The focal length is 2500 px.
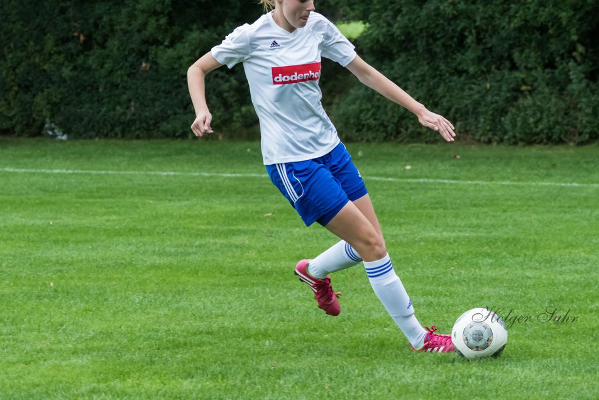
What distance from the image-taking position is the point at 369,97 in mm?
36450

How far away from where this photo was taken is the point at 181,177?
28.0 meters

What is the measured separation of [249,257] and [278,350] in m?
5.45

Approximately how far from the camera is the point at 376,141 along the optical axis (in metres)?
36.6

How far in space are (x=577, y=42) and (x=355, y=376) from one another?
909 inches

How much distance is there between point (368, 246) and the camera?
11984 millimetres

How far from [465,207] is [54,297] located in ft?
27.1

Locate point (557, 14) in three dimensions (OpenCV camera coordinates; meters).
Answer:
(3.41, -2.45, 32.98)

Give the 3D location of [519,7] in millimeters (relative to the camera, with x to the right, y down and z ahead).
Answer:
(2955, -2579, 33518)

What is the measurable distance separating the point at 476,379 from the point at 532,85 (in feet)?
77.7

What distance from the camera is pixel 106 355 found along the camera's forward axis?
11.9 m

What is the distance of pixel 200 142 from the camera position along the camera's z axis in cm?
3767

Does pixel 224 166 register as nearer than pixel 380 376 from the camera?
No

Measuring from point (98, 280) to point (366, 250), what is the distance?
4.20 m

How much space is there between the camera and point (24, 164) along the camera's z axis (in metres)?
31.2

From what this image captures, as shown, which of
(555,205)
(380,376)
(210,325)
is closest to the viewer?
(380,376)

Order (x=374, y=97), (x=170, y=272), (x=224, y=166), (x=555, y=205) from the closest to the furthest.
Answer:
(x=170, y=272), (x=555, y=205), (x=224, y=166), (x=374, y=97)

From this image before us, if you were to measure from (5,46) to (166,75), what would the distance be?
3105 mm

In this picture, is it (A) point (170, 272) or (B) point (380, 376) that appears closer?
(B) point (380, 376)

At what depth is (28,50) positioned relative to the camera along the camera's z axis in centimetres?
3956

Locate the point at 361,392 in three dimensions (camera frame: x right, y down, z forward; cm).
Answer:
(26, 80, 1041)

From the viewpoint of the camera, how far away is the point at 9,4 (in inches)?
1558
